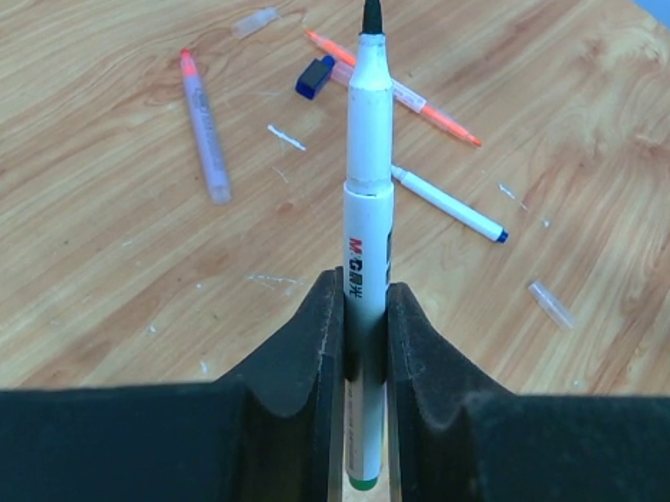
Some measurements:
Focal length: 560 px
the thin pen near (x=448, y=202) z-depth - 12.9 inches
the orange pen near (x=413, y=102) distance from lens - 14.0 inches
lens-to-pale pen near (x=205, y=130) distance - 12.0 inches
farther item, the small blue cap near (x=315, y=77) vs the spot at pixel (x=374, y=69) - the small blue cap near (x=315, y=77)
